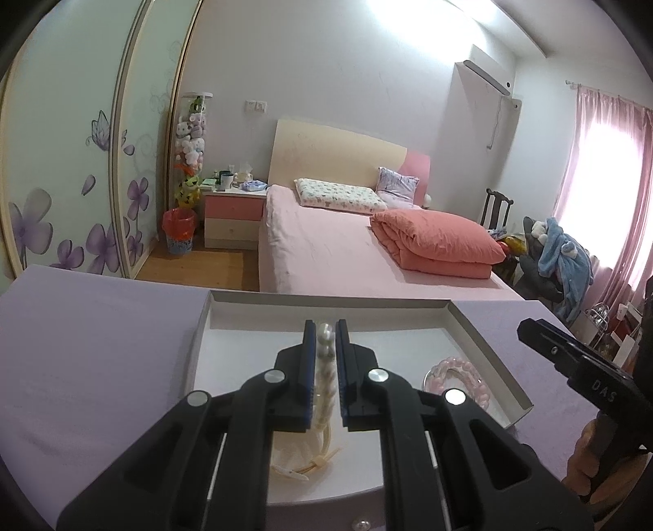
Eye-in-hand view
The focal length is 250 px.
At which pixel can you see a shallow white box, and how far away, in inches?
<245, 300>, 10.2 in
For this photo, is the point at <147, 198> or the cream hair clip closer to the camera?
the cream hair clip
